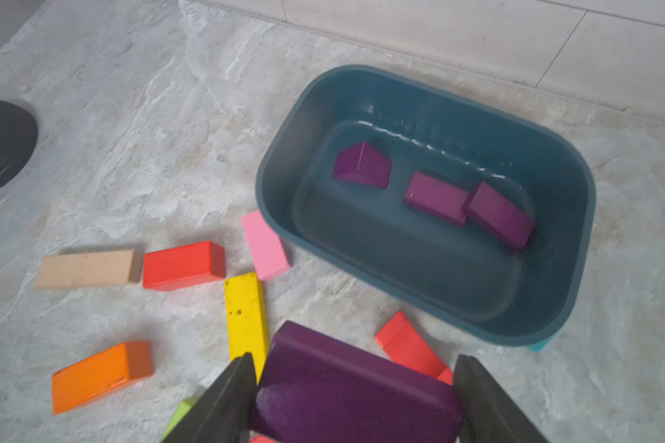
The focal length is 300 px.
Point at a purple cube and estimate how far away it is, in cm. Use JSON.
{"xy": [364, 166], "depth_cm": 28.3}
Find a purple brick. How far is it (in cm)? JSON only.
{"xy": [487, 208], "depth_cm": 26.4}
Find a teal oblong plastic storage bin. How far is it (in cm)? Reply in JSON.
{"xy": [502, 294], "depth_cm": 25.9}
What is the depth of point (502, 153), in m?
0.276
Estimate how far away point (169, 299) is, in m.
0.276
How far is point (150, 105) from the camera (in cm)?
35.7
